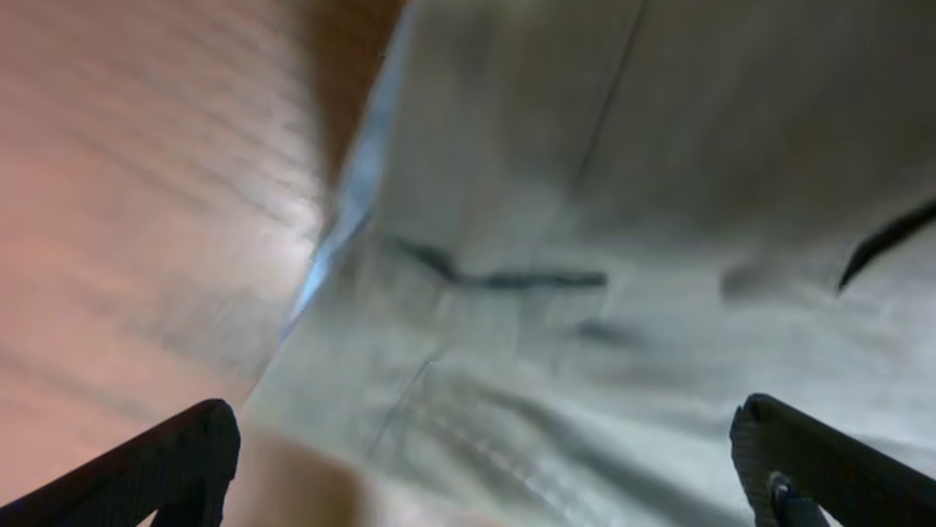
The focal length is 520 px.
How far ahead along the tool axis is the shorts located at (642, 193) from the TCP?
Estimated 1.9 inches.
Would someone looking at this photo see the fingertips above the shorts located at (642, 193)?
No.
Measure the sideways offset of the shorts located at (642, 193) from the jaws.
1.5 inches to the right.
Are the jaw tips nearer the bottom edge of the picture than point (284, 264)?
Yes.
